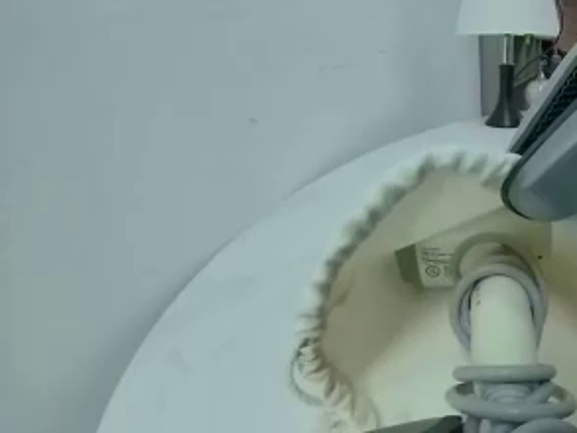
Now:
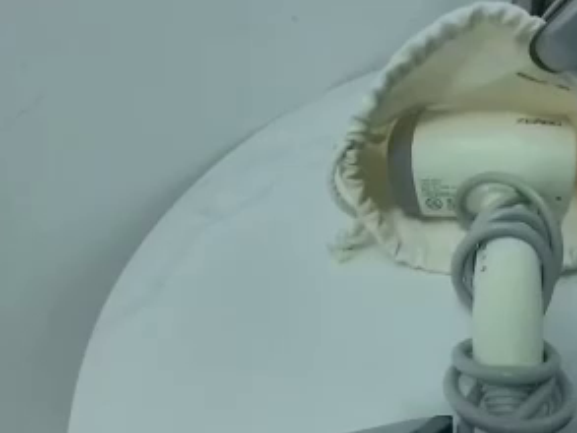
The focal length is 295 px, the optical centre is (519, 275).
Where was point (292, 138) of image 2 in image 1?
[258, 261]
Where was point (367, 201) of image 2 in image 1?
[335, 395]
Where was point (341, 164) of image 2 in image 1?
[297, 368]
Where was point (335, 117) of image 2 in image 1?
[302, 230]
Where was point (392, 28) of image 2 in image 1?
[359, 115]
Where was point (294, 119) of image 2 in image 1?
[260, 232]
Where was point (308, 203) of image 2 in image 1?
[277, 358]
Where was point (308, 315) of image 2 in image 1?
out of view
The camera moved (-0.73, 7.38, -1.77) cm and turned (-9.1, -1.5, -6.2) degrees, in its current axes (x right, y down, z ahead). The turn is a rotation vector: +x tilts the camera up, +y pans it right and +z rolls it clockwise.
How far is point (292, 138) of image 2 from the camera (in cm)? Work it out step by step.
In image 1: (258, 261)
Lens distortion: too large to triangulate
Depth ≈ 28.2 cm
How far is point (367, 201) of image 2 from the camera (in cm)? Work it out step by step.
In image 1: (335, 395)
Lens distortion: too large to triangulate
Depth ≈ 16.1 cm
